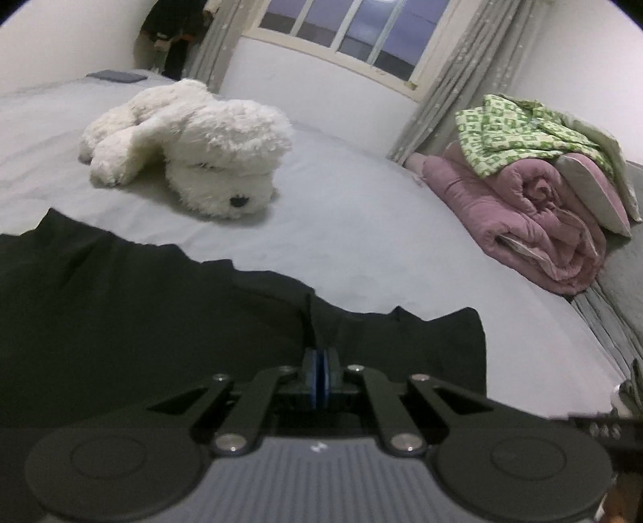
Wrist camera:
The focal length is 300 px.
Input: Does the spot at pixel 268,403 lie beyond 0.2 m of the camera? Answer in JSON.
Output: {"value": false}
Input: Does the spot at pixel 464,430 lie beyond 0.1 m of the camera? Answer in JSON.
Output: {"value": false}
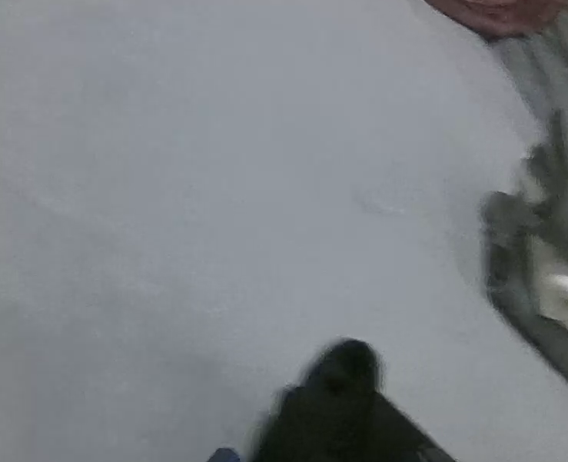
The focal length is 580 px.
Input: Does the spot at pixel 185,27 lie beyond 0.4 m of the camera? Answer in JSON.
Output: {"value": false}
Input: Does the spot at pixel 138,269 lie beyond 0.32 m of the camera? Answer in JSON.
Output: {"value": false}
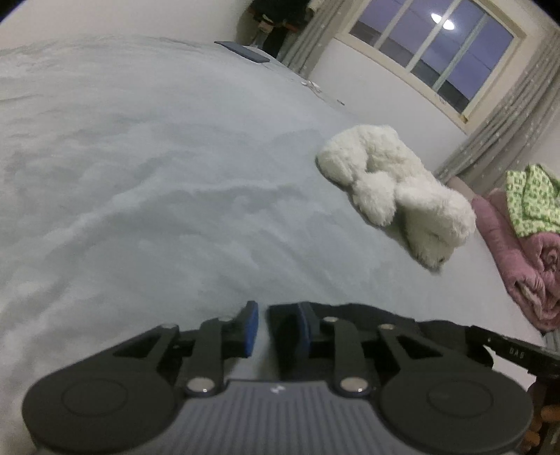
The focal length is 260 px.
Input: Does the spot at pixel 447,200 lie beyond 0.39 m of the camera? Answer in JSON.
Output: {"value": false}
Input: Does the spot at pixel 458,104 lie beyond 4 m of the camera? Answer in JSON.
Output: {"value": false}
